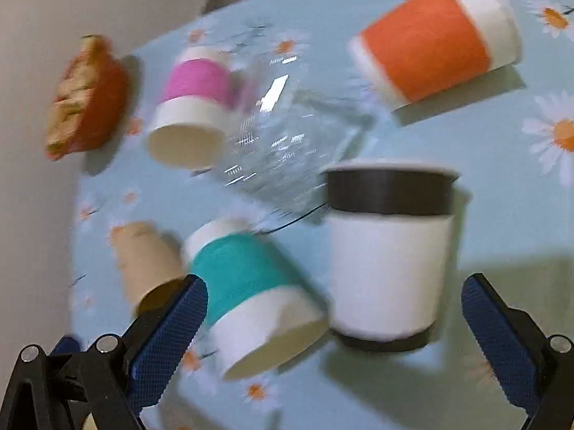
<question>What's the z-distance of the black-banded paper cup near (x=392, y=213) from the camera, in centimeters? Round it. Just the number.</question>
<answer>14</answer>
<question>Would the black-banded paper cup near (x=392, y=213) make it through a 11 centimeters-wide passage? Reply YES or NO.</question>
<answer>YES</answer>
